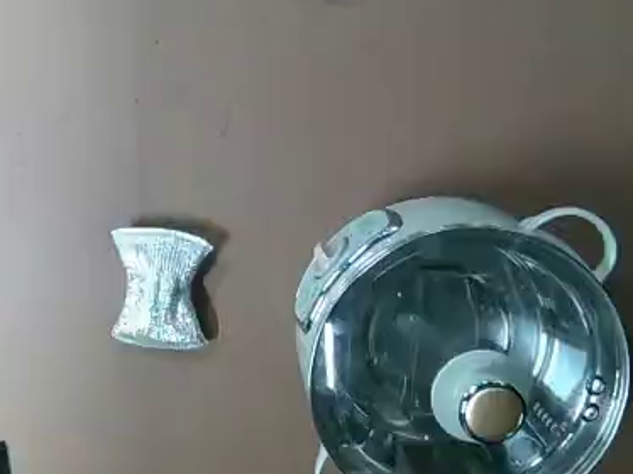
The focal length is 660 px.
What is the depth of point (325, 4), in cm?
58.1
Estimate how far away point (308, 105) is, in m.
0.596
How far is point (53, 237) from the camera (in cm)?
62.8
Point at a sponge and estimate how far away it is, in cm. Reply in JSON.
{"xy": [163, 288], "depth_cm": 61.6}
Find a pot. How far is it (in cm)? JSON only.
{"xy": [464, 378], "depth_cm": 44.8}
